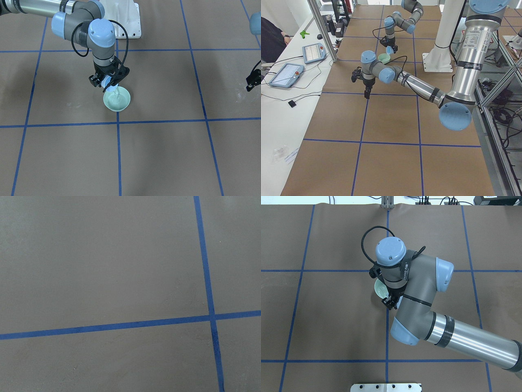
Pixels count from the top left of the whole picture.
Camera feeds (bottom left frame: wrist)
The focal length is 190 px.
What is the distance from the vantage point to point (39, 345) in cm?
34.3

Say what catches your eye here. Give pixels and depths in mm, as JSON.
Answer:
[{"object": "tape crossing", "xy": [211, 316], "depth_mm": 337}]

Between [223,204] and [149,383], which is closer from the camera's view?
[149,383]

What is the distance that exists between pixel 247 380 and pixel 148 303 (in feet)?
0.702

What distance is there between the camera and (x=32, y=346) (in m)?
0.343

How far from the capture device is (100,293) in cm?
34.9

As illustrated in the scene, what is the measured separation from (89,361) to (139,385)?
97mm

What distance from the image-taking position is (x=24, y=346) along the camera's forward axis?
0.344 m

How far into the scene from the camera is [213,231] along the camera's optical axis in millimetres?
353

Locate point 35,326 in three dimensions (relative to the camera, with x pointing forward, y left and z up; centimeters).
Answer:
(34.7, 17.4, -5.9)

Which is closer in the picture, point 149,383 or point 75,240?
point 149,383

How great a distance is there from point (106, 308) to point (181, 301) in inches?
5.38

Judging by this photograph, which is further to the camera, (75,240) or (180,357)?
(75,240)

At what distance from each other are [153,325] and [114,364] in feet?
0.321

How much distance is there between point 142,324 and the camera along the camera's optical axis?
1.117 feet

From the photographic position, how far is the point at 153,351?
1.099 ft

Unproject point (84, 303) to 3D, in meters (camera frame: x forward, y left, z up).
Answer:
(0.348, 0.085, -0.016)

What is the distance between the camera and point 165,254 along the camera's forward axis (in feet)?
1.155
